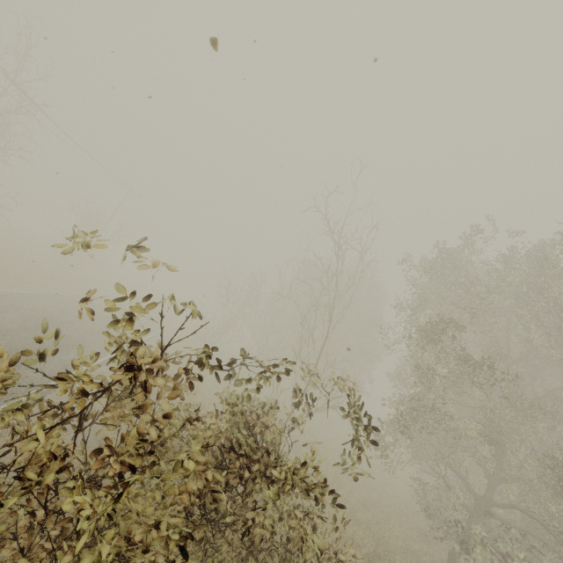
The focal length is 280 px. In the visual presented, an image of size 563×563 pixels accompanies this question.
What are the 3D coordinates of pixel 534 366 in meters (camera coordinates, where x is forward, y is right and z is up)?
(11.78, 10.58, -3.55)

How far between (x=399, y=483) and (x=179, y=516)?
2311 centimetres

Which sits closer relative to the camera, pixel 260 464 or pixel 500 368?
pixel 260 464

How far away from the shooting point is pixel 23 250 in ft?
95.0

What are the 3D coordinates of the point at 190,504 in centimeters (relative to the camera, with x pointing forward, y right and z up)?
(300, -97, -238)

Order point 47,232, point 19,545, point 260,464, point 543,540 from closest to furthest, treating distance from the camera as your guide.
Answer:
point 19,545 → point 260,464 → point 543,540 → point 47,232

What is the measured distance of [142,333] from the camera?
224 centimetres

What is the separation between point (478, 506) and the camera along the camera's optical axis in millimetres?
11625

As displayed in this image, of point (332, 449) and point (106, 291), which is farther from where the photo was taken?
point (106, 291)

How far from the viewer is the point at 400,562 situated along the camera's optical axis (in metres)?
10.8

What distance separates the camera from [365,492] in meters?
16.1

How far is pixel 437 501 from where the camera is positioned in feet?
46.2

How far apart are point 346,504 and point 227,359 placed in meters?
19.4

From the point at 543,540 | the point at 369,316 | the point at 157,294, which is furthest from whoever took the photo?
the point at 157,294

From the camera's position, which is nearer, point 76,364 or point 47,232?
point 76,364

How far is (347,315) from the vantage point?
28.4m

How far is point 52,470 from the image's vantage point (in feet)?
7.27

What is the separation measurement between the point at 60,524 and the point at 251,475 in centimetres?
196
